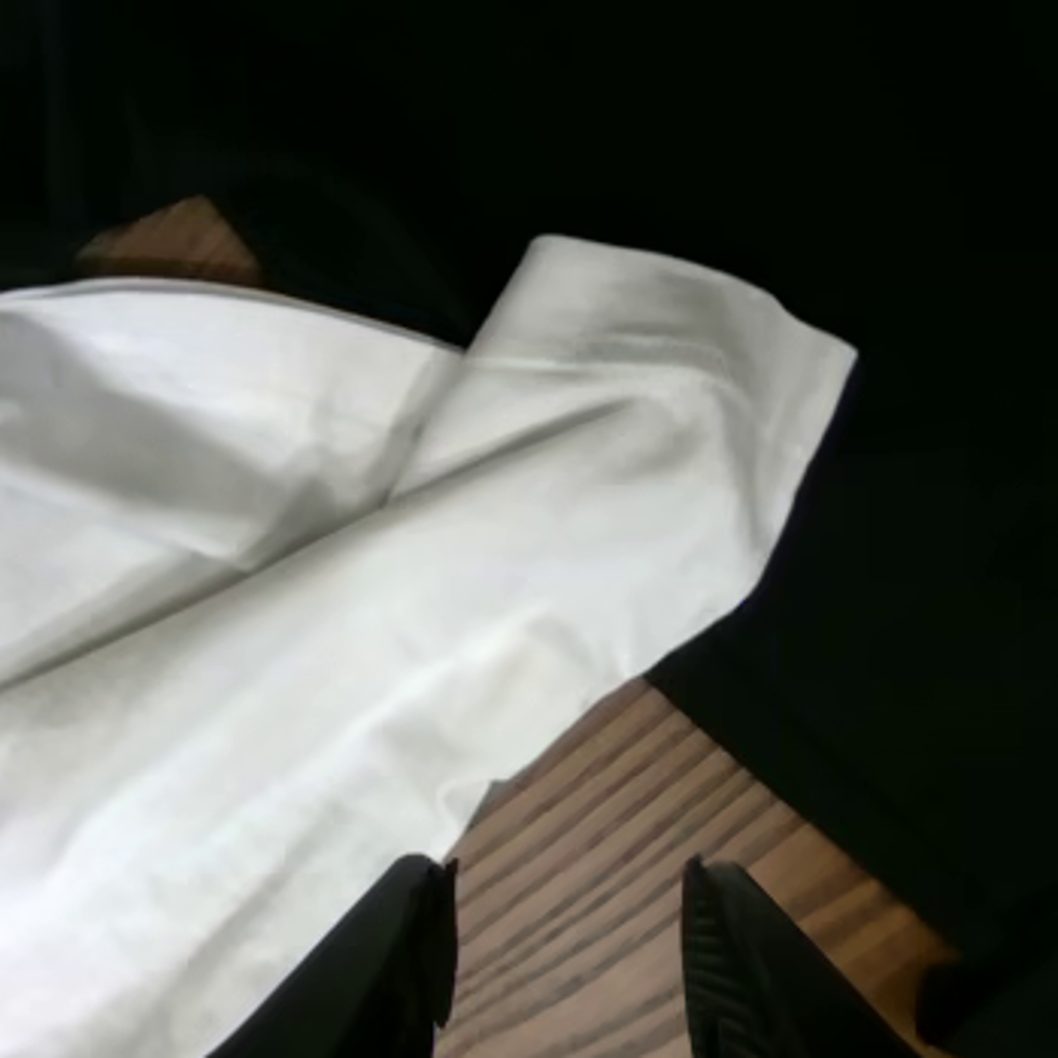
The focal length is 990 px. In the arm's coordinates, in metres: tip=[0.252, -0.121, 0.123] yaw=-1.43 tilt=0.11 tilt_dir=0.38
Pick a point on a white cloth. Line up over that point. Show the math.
White cloth: pixel (128, 574)
Where the gripper would land: (585, 524)
Offset right in the picture ≈ -0.110 m
Offset up in the picture ≈ -0.019 m
Picture right, in the arm's axes = (cos(yaw), sin(yaw)) = (cos(-1.43), sin(-1.43)) = (0.140, -0.990)
Picture up, in the arm's axes = (-sin(yaw), cos(yaw)) = (0.990, 0.140)
Move = offset right * picture right + offset up * picture up = -0.110 * (0.140, -0.990) + (-0.019) * (0.990, 0.140) = (-0.034, 0.106) m
New position = tip + move = (0.252, -0.121) + (-0.034, 0.106) = (0.218, -0.015) m
Distance to move = sqrt((-0.034)^2 + 0.106^2) = 0.111 m
Lined up before moving (within 0.02 m)? 0.111 >= 0.02, so no
